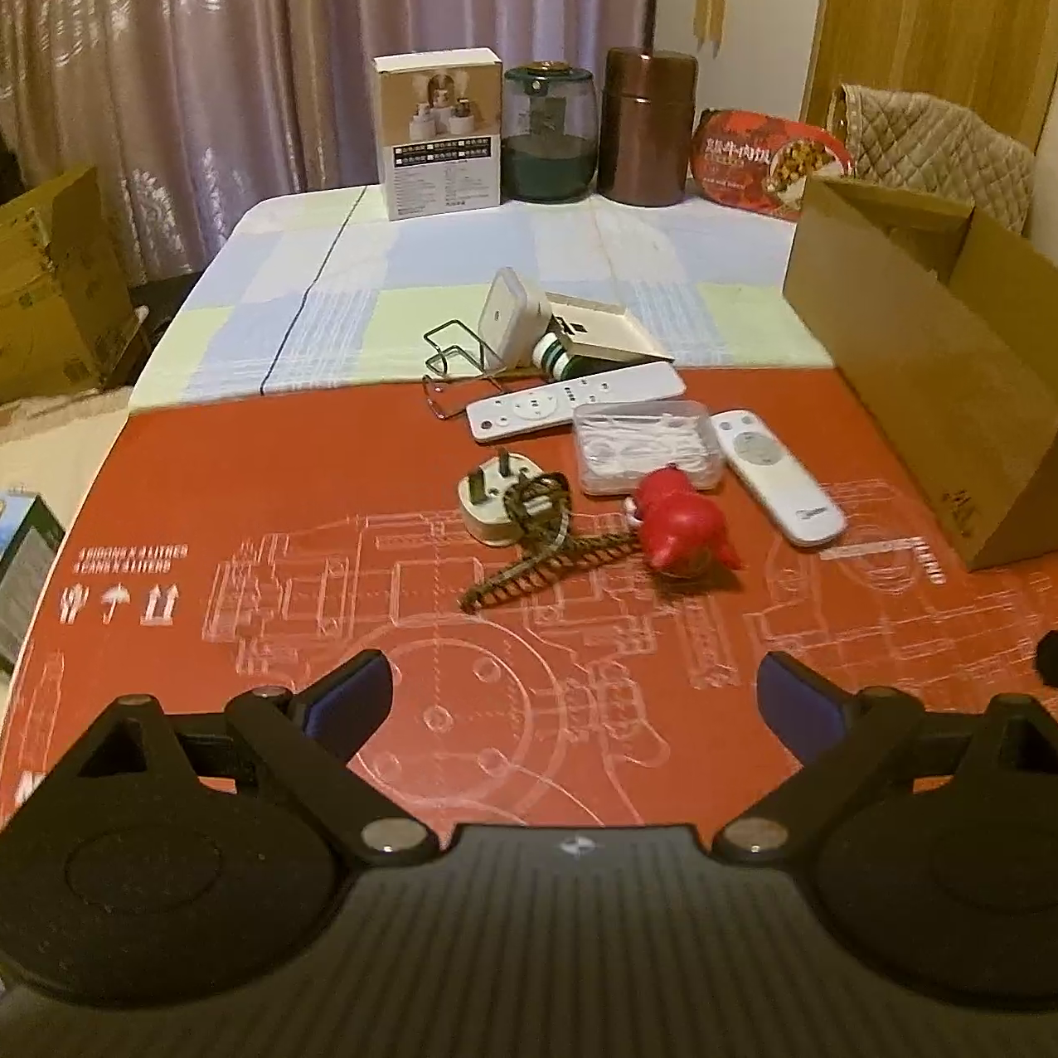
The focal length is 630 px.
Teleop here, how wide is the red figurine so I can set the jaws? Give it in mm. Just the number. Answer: 44
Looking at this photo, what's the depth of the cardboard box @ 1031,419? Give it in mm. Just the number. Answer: 268
